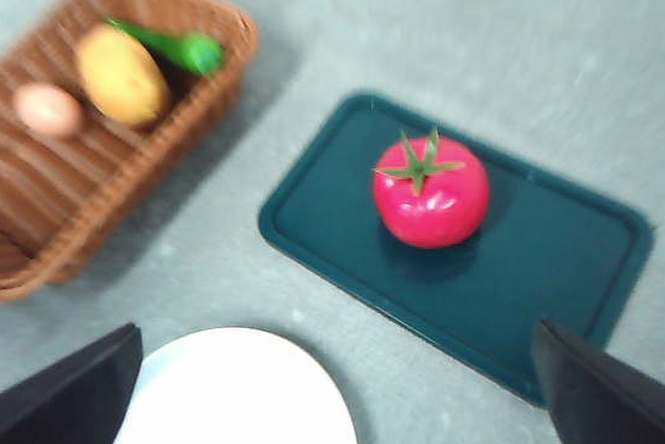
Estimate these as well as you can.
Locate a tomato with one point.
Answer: (429, 192)
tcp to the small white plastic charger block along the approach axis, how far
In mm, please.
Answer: No small white plastic charger block in view.
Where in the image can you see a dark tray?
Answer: (523, 283)
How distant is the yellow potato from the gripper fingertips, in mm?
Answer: 391mm.
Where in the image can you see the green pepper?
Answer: (189, 50)
